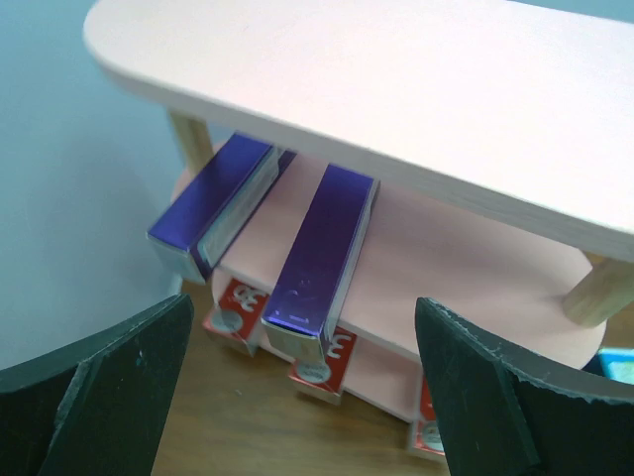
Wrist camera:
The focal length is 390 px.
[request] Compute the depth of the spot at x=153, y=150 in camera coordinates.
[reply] 0.526 metres
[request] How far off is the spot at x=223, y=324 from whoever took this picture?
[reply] 0.428 metres
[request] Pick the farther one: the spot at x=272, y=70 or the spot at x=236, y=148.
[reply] the spot at x=236, y=148
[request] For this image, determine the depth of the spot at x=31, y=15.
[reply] 0.310 metres
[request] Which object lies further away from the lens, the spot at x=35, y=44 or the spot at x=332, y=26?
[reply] the spot at x=35, y=44
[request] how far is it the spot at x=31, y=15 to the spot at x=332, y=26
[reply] 0.263 metres
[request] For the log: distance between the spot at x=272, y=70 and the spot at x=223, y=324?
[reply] 0.305 metres
